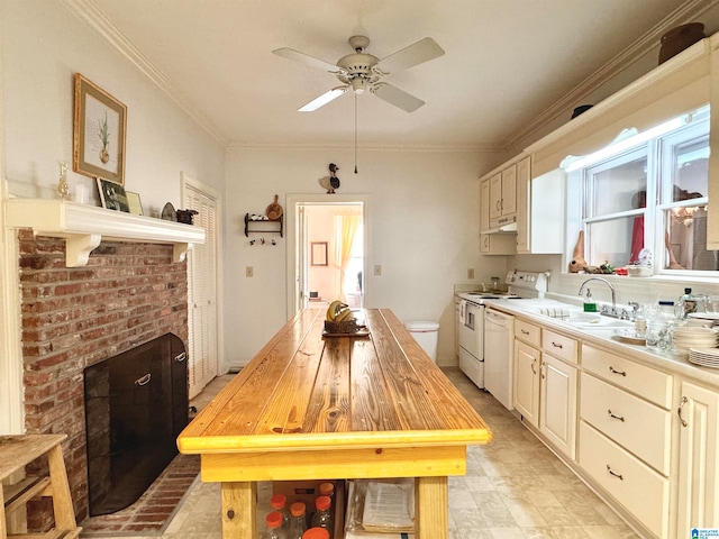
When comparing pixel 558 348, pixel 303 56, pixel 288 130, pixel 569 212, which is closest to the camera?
pixel 303 56

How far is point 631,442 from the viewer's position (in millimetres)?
1716

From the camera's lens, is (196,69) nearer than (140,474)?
No

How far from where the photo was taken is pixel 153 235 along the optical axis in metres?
2.10

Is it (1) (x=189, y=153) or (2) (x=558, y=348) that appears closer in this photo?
(2) (x=558, y=348)

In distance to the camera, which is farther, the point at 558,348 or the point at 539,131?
the point at 539,131

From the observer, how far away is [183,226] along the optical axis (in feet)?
8.27

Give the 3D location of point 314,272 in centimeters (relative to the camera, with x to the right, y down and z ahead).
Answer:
(-88, 5, 731)

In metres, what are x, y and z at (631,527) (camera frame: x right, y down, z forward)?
(1.31, 1.24, 1.81)

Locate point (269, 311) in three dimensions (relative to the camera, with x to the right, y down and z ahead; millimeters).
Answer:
(-1047, 488, 4359)

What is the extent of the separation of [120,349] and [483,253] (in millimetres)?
3611

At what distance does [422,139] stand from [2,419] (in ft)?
12.9

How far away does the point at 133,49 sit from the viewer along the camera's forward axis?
2.31 meters

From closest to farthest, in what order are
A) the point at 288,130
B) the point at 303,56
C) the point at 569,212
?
the point at 303,56 → the point at 569,212 → the point at 288,130

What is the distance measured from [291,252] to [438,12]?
285 cm

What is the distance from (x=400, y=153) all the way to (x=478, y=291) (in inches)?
72.3

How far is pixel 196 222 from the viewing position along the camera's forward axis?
3521 millimetres

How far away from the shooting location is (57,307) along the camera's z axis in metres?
1.65

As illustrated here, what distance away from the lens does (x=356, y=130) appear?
12.6 ft

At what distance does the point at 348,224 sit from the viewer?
7.20 m

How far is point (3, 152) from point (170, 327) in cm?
153

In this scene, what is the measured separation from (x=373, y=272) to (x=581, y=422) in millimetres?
2654

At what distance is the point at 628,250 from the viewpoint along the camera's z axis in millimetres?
2727
